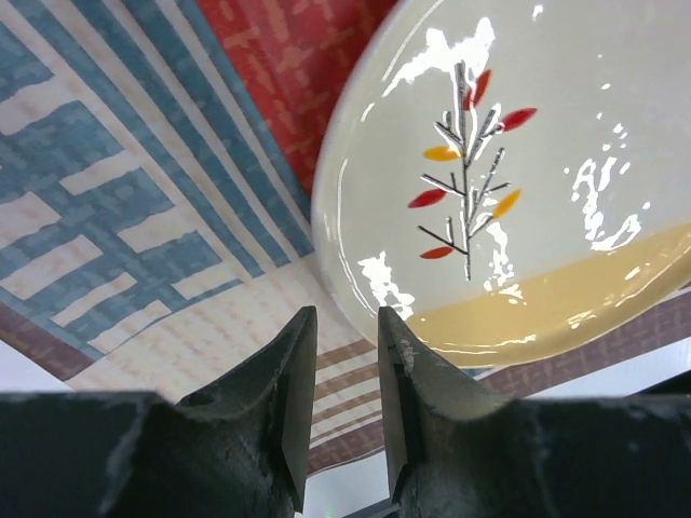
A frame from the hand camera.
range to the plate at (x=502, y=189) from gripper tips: 0.078 meters.
